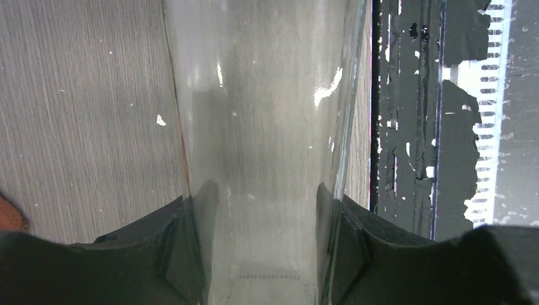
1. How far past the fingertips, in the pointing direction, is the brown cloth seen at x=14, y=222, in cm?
2.0 cm
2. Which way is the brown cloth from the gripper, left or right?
Left
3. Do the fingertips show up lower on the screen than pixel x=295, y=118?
Yes
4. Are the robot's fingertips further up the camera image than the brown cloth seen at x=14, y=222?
Yes
